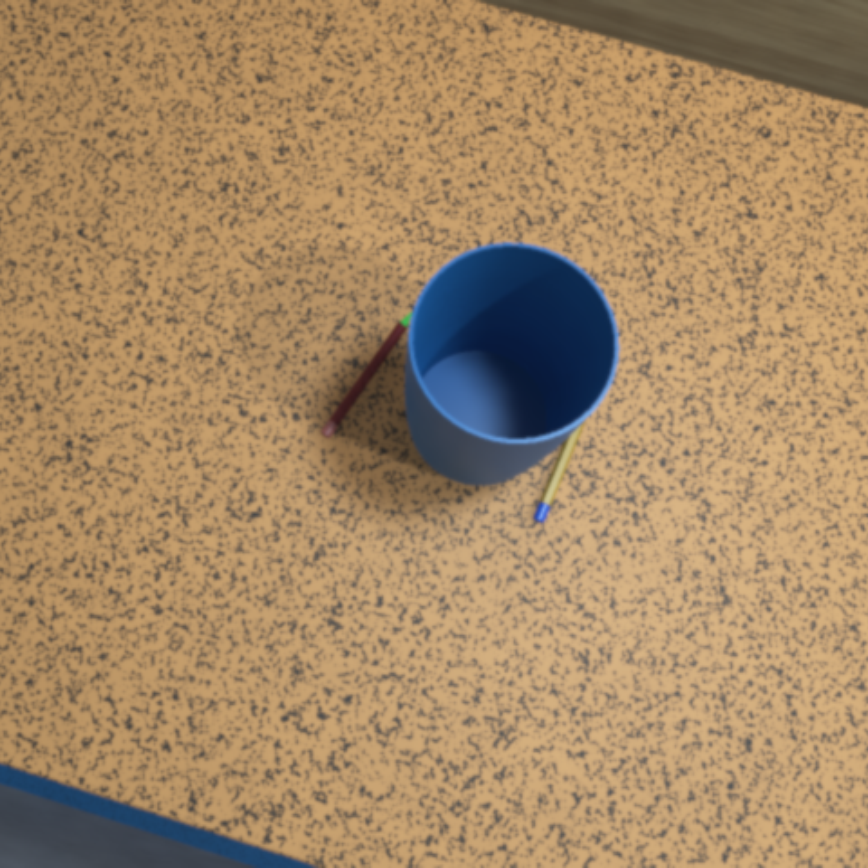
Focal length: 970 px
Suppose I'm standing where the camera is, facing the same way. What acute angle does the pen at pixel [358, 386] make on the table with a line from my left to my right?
57 degrees

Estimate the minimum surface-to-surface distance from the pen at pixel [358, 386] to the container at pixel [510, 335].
0.030 meters

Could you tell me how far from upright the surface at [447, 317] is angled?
2 degrees

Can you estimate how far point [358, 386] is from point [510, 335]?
0.125 meters

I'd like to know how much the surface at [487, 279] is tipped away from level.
89 degrees

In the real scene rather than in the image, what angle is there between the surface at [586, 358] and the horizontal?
89 degrees

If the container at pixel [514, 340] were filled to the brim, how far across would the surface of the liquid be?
0.123 meters

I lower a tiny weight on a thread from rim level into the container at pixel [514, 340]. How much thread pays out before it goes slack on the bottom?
0.187 meters

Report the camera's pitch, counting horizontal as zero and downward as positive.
76 degrees

